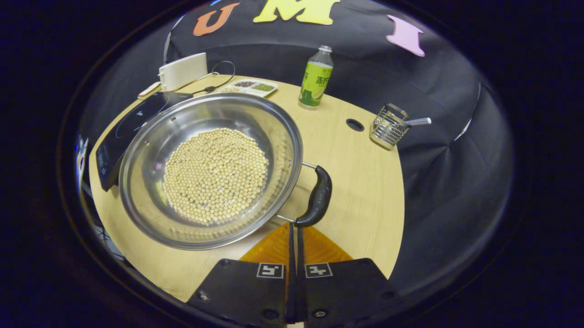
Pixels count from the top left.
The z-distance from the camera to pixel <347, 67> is 17.0 inches.
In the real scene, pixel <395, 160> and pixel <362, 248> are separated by 10.3 inches, point to point.
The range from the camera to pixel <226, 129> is 9.4 inches.
